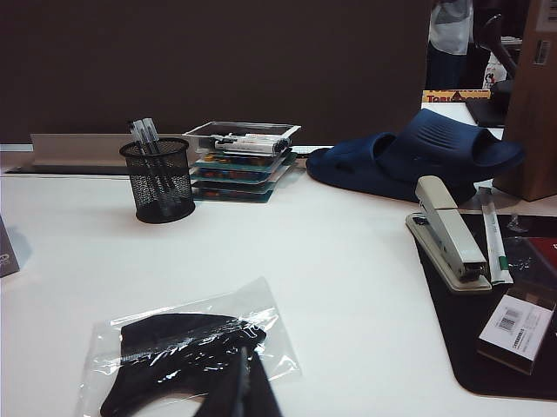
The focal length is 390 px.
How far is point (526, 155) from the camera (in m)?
0.547
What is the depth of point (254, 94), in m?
0.751
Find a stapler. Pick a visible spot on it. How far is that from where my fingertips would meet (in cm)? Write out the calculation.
Where the fingertips would meet: at (246, 361), depth ≈ 9.6 cm
Stapler: at (438, 228), depth ≈ 42.4 cm
Ahead = object depth − fingertip depth = 42.4 − 9.6 = 32.8 cm
Right of the fingertips ≈ 17.4 cm
Down from the fingertips ≈ -1.5 cm
Total distance = √(ahead² + right² + down²) = √(32.8² + 17.4² + (-1.5)²) = 37.2 cm
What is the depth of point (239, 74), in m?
0.740
